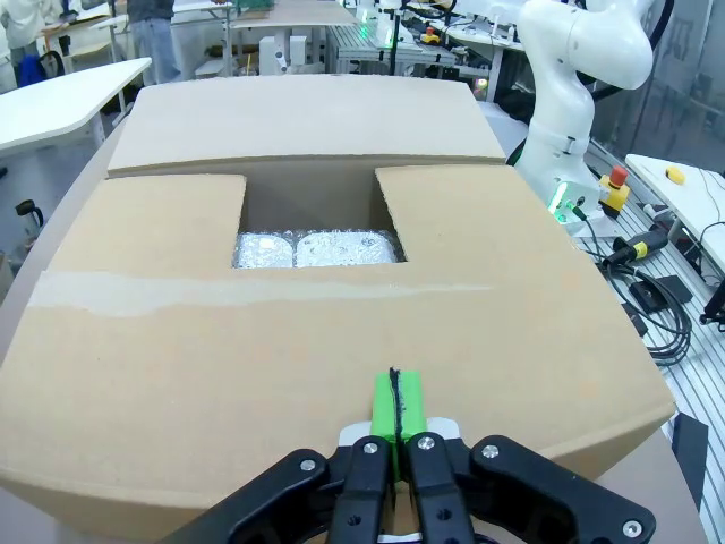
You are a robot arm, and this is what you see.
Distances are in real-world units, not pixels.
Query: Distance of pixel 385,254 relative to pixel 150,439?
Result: 19.5 centimetres
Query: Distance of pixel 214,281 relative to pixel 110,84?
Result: 99.3 centimetres
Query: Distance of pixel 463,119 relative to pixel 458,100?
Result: 3.4 centimetres
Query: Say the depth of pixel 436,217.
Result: 26.7 centimetres
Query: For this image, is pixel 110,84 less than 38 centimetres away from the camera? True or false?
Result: false
